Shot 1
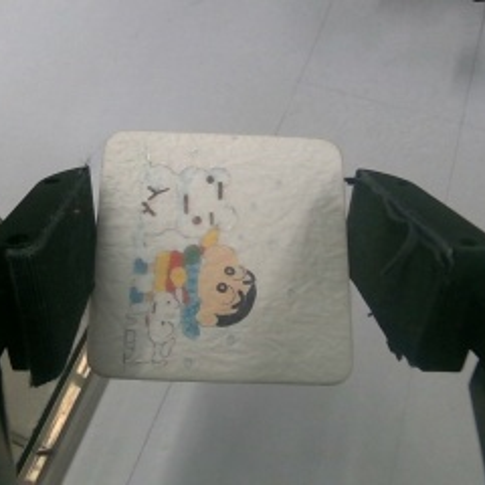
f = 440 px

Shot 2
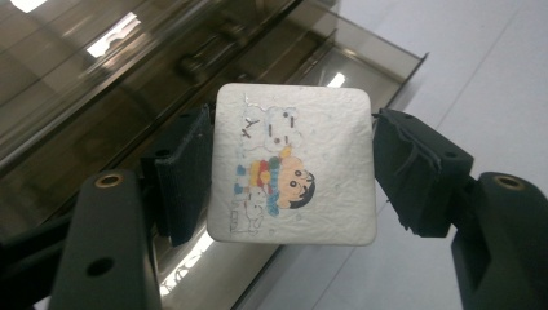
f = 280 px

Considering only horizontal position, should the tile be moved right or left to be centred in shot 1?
left
